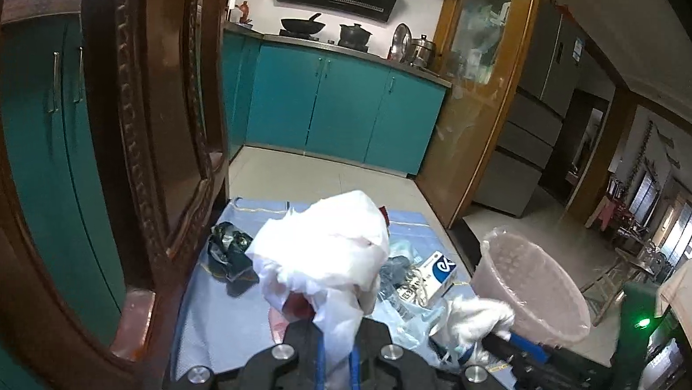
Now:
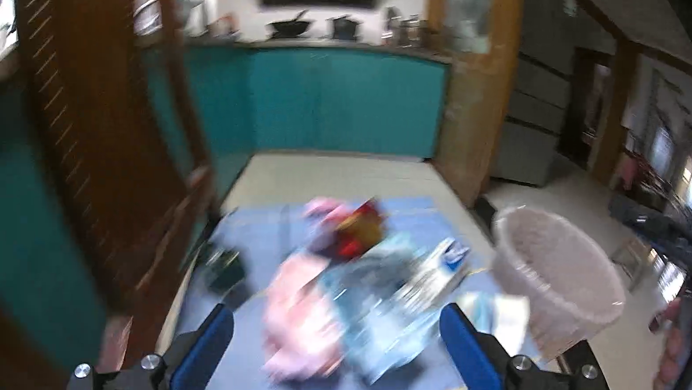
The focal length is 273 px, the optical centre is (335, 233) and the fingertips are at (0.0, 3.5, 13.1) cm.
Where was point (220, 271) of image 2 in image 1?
[230, 255]
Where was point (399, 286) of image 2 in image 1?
[397, 286]
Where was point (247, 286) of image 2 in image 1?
[254, 273]
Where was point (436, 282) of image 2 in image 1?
[428, 288]
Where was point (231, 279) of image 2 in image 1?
[241, 264]
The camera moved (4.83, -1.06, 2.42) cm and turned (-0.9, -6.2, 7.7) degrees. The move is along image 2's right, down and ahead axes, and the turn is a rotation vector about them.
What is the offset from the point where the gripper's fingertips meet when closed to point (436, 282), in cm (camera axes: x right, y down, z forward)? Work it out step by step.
Same point in image 1: (428, 288)
Lens distortion: small
Without the rotation = (428, 288) rotated by (0.9, 6.2, -7.7) degrees = (469, 270)
Disparity in x = 469 − 436 = 33 px
Pixels from centre = 469 − 335 = 134 px
Depth = (focal length × move right − pixels from centre × move ahead) / disparity = (273 × 4.83 − 134 × 2.42) / 33 = (1318.59 − 324.28) / 33 = 994.31 / 33 = 30.1 cm
Right of the camera ≈ 12.0 cm
Down from the camera ≈ 5.9 cm
From the fingertips = (right, down, depth) − fingertips = (12.0, 5.9, 30.1) − (0.0, 3.5, 13.1) = (12.0, 2.4, 17.0) cm
Is that point where the fingertips would close? no
